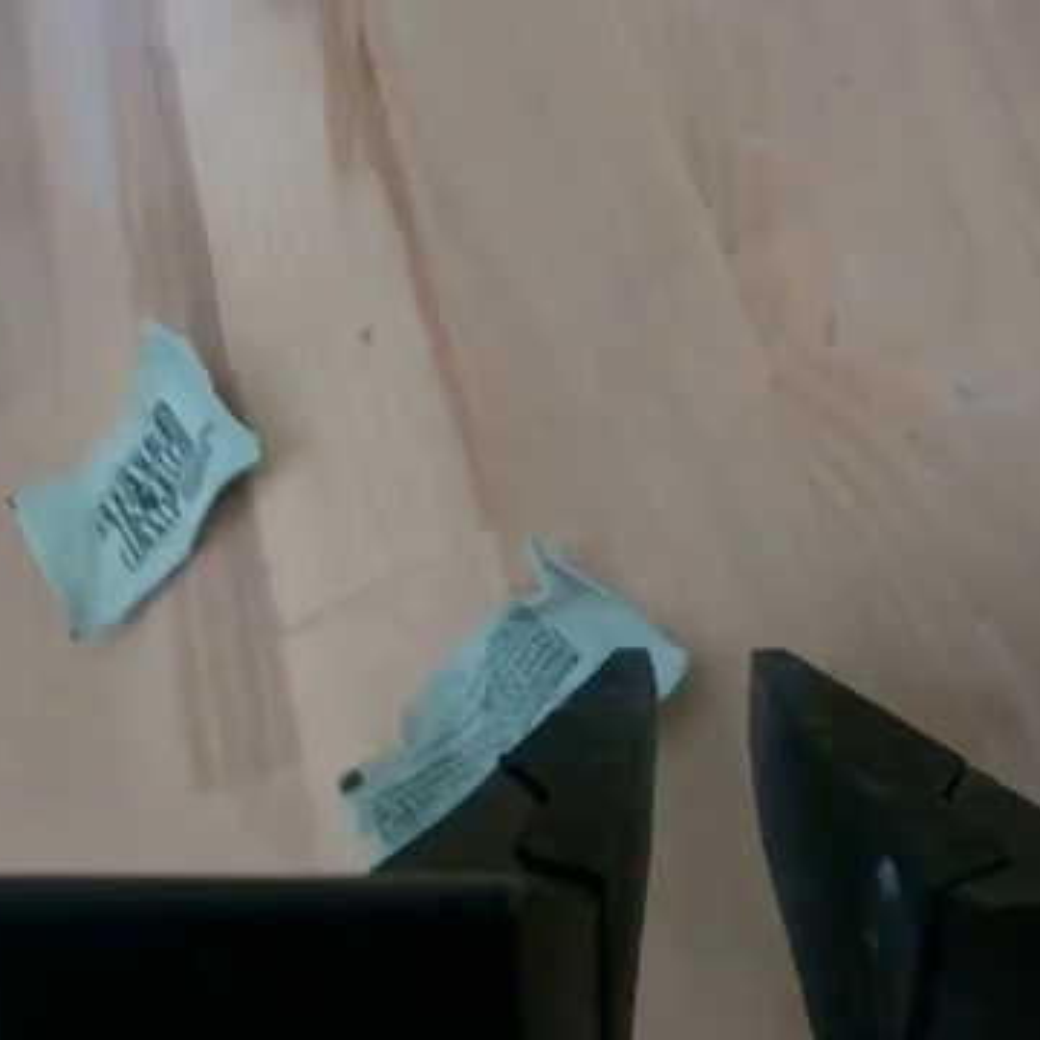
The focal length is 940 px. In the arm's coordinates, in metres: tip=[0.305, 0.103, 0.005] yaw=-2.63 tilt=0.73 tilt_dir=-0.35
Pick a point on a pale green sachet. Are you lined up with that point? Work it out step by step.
Pale green sachet: at (111, 521)
Going straight down, the gripper lands at: (739, 687)
Gap right in the image ≈ -0.130 m
Gap up in the image ≈ 0.032 m
Image right, in the arm's axes = (cos(yaw), sin(yaw)) = (cos(-2.63), sin(-2.63)) = (-0.872, -0.490)
Image up, in the arm's axes = (-sin(yaw), cos(yaw)) = (0.490, -0.872)
Move = gap right · image right + gap up · image up = -0.130 · (-0.872, -0.490) + 0.032 · (0.490, -0.872) = (0.129, 0.036) m
New position = tip + move = (0.305, 0.103) + (0.129, 0.036) = (0.434, 0.139) m
Length of the move = √(0.129² + 0.036²) = 0.134 m
Lined up (within 0.02 m)? 0.134 ≥ 0.02, so no
